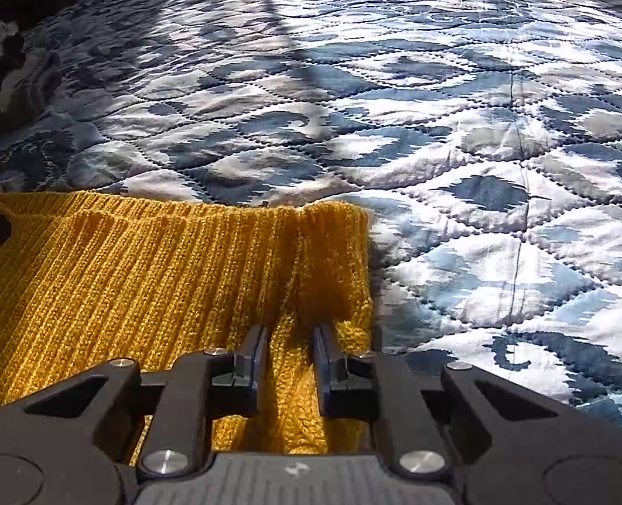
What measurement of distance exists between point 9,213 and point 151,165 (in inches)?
3.83

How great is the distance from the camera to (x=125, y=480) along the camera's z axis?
5.2cm

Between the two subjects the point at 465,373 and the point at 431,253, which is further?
the point at 431,253

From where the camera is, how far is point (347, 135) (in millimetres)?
228

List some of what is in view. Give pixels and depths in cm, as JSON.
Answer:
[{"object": "blue-and-white quilt", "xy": [475, 130], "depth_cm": 21.5}]

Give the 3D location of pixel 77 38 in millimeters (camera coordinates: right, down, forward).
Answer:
(-336, -307, 508)

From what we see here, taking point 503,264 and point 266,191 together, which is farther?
point 266,191

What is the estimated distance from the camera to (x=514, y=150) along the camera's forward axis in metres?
0.201

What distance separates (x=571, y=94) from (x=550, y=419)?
0.783ft

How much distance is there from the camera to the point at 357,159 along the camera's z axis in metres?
0.214

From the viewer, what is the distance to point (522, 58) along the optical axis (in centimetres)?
25.9

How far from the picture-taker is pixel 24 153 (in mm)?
291

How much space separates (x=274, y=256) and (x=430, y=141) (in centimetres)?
10.6

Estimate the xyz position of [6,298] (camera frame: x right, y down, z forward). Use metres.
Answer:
(-0.149, 0.025, 0.175)

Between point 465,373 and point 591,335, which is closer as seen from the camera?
point 465,373

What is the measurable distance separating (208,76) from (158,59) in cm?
9.9

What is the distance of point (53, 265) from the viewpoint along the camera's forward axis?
0.185 metres

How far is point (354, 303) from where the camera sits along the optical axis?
0.148 metres
